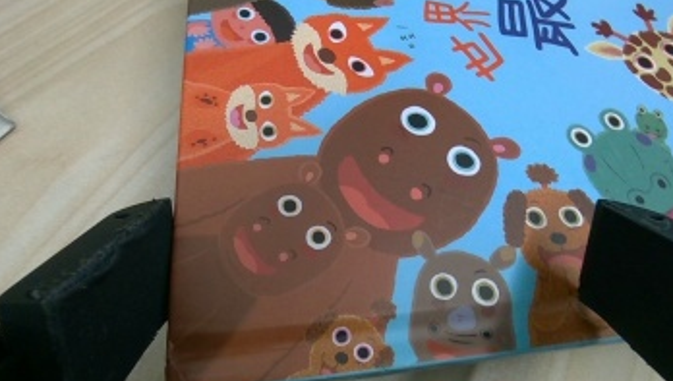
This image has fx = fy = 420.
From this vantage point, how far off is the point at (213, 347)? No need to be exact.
8cm.
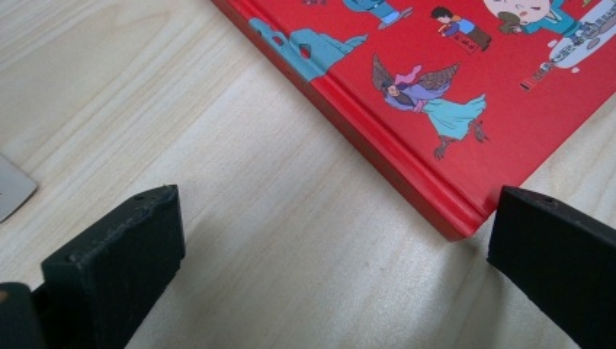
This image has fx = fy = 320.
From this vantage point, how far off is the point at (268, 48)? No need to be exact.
12cm.
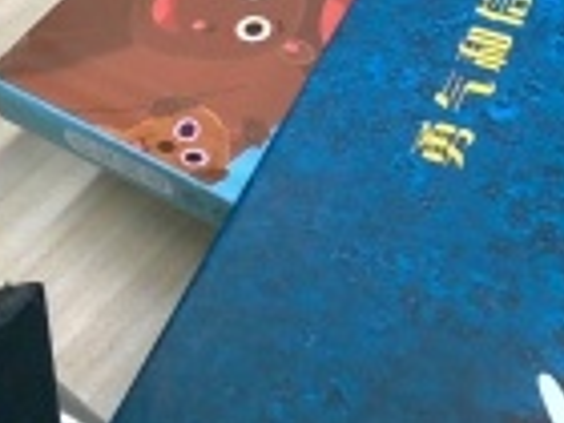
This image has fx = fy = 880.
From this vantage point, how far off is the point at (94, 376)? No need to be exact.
14cm.
